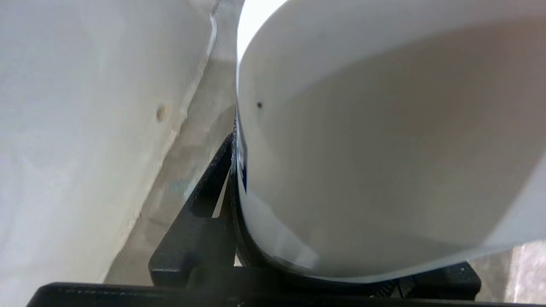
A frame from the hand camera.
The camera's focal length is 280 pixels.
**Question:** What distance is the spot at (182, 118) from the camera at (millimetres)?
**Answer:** 278 mm.

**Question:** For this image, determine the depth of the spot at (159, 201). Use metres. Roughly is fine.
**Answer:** 0.27 m.

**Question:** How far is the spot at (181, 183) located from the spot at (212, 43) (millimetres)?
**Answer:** 155 mm.

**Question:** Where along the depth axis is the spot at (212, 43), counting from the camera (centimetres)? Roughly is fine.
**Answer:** 30 cm.

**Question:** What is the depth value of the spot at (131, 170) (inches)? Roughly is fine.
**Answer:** 9 in.

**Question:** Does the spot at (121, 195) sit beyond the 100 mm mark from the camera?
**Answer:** Yes.

